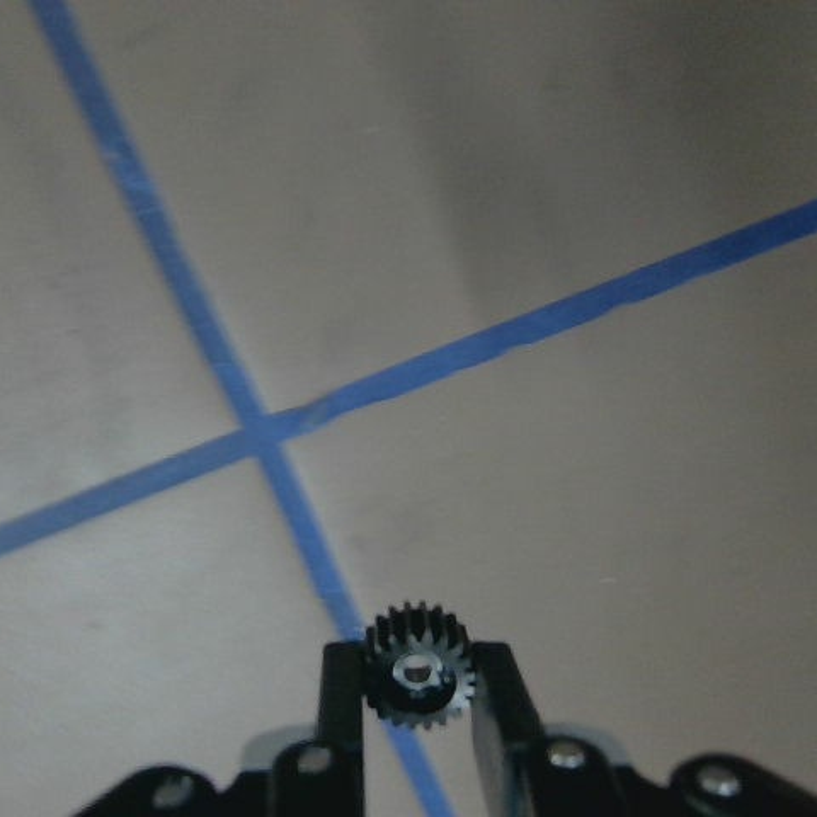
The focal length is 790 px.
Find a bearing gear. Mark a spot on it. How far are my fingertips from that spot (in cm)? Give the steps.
Where the fingertips would meet: at (415, 693), depth ≈ 16.0 cm
Bearing gear: at (416, 645), depth ≈ 14.5 cm
Ahead = object depth - fingertip depth = 14.5 - 16.0 = -1.5 cm
Right of the fingertips ≈ -0.1 cm
Down from the fingertips ≈ -1.4 cm
Straight-line distance = √(ahead² + right² + down²) = √((-1.5)² + (-0.1)² + (-1.4)²) = 2.1 cm
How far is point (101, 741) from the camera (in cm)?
28.8
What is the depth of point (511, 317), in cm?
25.3
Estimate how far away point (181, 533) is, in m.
0.267
